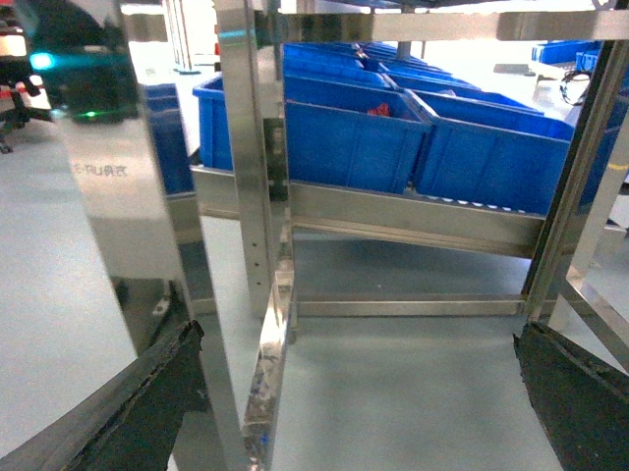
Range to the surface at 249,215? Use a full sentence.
In camera coordinates, the surface at 249,215 has a depth of 77.3 centimeters.
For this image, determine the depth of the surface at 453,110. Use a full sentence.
Looking through the camera, the surface at 453,110 is about 109.8 centimeters away.
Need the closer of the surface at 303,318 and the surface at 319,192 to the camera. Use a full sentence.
The surface at 303,318 and the surface at 319,192 differ in depth, and the closer of them is the surface at 319,192.
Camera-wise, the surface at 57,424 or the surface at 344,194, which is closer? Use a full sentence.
Between the surface at 57,424 and the surface at 344,194, the one that comes first in depth is the surface at 57,424.
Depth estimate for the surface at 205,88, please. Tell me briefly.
The depth of the surface at 205,88 is 77.0 centimeters.
